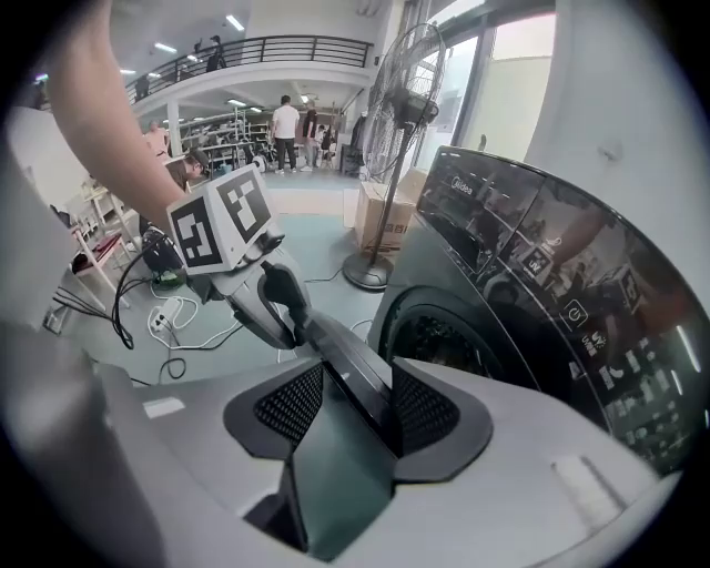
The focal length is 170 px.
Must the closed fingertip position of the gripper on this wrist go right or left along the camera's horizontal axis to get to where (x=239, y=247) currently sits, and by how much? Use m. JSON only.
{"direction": "left", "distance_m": 0.081}

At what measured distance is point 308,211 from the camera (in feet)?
6.279

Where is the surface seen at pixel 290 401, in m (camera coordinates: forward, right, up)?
(0.065, -0.031, -0.058)

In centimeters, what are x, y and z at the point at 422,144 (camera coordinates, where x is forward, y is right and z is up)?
(175.0, 86.0, 171.3)

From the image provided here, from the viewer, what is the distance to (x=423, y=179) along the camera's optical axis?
1.154m

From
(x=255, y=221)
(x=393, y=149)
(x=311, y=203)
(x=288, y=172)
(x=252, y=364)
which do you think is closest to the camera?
(x=255, y=221)

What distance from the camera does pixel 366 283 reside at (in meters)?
1.101

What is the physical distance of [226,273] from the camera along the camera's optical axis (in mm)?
128

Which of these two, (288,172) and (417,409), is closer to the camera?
(417,409)

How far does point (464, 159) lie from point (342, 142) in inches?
187.35

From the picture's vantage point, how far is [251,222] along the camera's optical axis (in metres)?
0.124

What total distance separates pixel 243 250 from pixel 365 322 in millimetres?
865

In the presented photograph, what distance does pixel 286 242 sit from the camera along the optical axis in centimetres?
137.2

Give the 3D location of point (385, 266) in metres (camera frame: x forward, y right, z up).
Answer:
(1.250, 0.226, 0.080)

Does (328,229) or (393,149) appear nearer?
(328,229)

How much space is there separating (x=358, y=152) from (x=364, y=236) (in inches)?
122.94

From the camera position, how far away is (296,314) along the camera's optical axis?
0.203 metres

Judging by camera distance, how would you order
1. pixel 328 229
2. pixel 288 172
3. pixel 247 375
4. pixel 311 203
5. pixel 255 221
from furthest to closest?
pixel 288 172 → pixel 311 203 → pixel 328 229 → pixel 255 221 → pixel 247 375

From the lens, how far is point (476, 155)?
6.22 inches

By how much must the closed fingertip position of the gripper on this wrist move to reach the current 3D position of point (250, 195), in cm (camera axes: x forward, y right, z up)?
(1.5, -8.3, 12.3)

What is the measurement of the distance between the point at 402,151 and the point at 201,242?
92.0 cm

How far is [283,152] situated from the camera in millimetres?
3234

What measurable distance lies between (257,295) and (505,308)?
0.248 meters

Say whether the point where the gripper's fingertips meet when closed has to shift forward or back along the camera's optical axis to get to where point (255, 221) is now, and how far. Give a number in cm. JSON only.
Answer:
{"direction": "forward", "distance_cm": 2.3}

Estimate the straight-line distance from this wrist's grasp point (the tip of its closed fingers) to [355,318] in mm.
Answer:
845

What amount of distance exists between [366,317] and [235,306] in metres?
0.854

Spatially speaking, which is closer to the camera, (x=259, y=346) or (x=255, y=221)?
(x=255, y=221)
